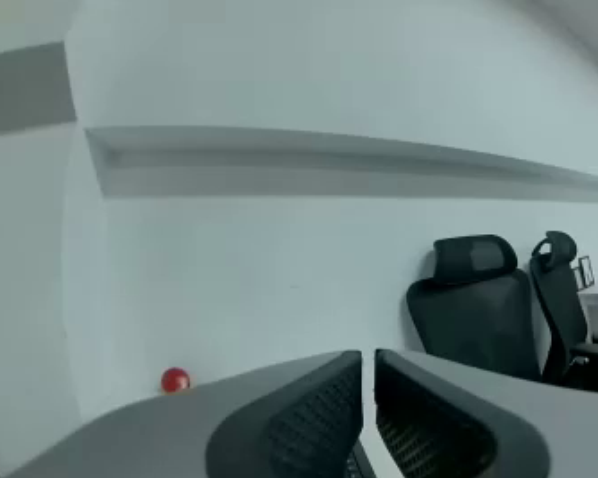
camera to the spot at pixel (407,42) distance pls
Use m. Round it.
~0.89 m.
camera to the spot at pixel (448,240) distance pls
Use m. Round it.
~0.95 m.
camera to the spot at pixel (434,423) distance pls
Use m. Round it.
~0.06 m.
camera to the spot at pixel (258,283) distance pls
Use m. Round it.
~0.89 m.
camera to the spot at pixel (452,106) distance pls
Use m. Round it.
~0.89 m.
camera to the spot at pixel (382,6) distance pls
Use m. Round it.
~0.89 m.
